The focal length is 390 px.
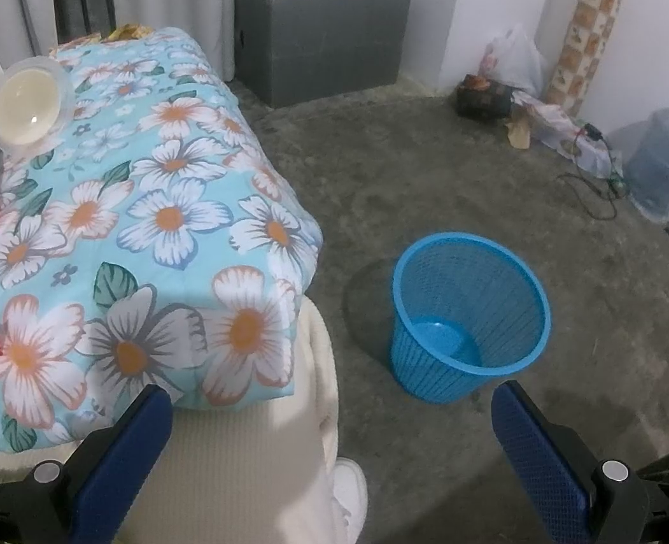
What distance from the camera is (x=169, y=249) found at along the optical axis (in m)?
0.179

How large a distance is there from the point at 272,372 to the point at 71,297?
0.104 m

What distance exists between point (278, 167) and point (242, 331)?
2.944 ft

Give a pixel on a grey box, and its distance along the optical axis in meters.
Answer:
(323, 35), 1.105 meters

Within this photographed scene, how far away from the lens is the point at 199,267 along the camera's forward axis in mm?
174

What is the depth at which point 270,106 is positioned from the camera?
1208 mm

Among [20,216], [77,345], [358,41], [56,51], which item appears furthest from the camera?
[358,41]

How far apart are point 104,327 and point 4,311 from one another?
0.211 feet

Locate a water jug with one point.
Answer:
[667, 162]

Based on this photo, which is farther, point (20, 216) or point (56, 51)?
point (56, 51)

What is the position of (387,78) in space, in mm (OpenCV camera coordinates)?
(207, -751, 1388)

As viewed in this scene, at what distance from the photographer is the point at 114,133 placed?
0.253 metres

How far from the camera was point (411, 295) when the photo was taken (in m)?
0.656

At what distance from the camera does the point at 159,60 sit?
0.361 m

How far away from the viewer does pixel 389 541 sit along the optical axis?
0.494 m

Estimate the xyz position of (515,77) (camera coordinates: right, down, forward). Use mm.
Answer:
(733, -795, 1341)

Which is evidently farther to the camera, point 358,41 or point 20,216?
point 358,41

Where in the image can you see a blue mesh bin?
(470, 315)

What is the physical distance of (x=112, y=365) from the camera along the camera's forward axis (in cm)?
14.5

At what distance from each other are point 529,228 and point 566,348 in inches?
13.95
